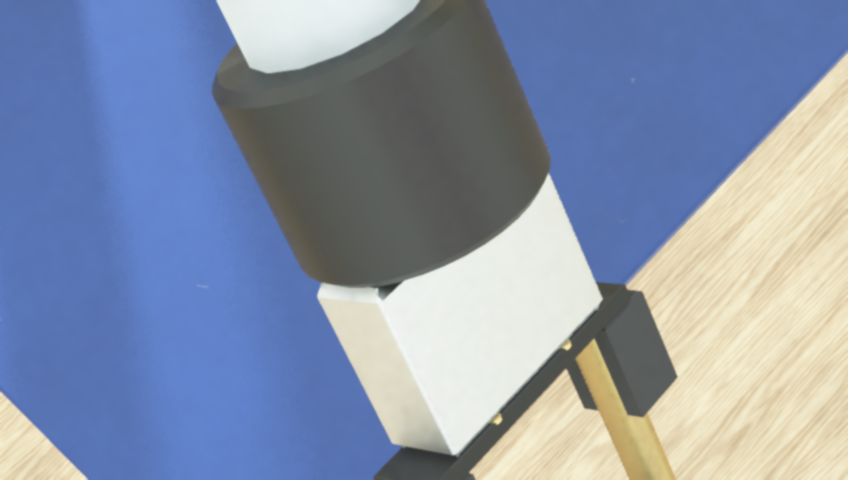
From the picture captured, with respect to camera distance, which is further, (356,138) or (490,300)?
(490,300)

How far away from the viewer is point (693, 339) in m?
1.425

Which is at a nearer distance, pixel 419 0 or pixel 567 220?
pixel 419 0

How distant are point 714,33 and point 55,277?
0.995ft

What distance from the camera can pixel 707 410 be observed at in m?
1.413

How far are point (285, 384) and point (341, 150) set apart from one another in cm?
31.7

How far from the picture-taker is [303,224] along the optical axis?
0.449 m

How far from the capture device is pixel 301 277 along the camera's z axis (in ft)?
2.436

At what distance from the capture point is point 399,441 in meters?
0.486

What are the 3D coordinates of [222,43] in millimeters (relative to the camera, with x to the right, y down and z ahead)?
(-88, -86, 764)

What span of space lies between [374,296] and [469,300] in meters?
0.032

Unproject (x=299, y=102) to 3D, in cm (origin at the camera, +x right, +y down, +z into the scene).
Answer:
(-3.0, -3.3, 42.4)

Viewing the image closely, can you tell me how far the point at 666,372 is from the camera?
21.05 inches

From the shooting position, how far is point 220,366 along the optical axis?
735mm

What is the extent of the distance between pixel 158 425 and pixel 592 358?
26.4cm

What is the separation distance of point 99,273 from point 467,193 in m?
0.340

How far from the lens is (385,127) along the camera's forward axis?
0.426 meters

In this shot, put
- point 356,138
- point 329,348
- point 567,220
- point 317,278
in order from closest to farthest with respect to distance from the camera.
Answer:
1. point 356,138
2. point 317,278
3. point 567,220
4. point 329,348

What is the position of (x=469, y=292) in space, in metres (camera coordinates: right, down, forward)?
(0.012, 0.014, 0.472)

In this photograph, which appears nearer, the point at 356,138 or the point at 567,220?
the point at 356,138

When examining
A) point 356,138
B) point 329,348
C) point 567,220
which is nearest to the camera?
point 356,138

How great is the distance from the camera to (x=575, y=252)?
1.645 ft

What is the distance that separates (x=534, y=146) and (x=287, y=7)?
0.077 meters
